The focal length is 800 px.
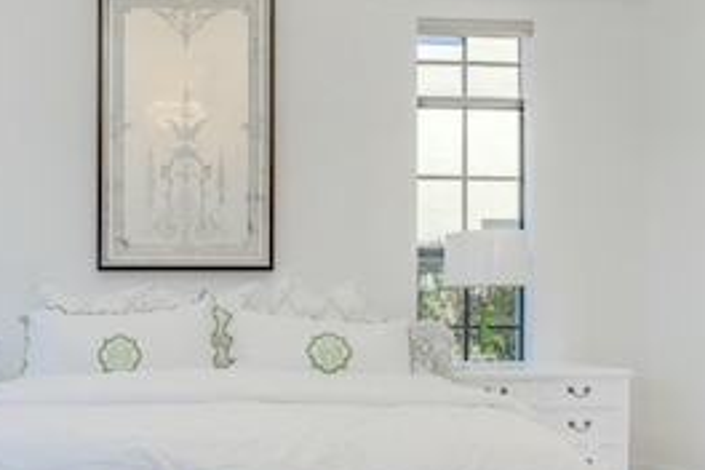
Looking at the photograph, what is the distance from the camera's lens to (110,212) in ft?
13.2

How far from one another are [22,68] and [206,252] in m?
1.33

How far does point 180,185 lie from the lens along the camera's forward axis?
4.10 meters

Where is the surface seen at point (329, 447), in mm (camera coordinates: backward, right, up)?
(-1785, -55, -484)

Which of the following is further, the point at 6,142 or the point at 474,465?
the point at 6,142

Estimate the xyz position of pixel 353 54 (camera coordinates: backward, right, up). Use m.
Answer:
(-4.43, -0.02, 0.92)

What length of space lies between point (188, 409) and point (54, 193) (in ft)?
7.90

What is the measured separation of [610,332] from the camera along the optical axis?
15.1 feet

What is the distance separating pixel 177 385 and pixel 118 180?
199 centimetres

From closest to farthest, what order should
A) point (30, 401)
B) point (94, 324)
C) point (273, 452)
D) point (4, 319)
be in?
point (273, 452) < point (30, 401) < point (94, 324) < point (4, 319)

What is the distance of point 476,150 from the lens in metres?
4.69

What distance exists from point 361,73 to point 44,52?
5.41ft

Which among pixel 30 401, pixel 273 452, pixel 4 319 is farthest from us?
pixel 4 319

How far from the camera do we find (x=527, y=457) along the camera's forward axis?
6.01ft

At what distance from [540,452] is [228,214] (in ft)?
8.49

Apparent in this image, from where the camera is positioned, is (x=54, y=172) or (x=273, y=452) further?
(x=54, y=172)

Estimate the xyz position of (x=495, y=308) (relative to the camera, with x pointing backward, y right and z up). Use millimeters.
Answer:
(-4576, 763, -426)

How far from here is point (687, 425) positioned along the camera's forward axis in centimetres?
428

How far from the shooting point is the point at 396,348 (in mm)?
3345

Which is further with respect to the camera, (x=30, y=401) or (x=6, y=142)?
(x=6, y=142)

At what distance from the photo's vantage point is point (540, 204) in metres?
4.60

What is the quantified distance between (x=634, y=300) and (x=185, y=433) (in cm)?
345

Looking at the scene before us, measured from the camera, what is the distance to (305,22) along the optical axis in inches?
173
